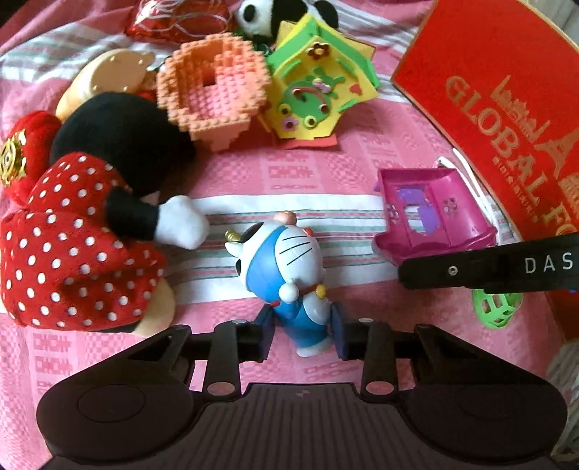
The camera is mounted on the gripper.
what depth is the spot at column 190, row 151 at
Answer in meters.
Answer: It's about 0.207 m away.
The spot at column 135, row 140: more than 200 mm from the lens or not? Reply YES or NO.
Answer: NO
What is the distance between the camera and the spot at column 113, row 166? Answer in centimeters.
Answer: The camera is 12.6 cm from the spot at column 113, row 166.
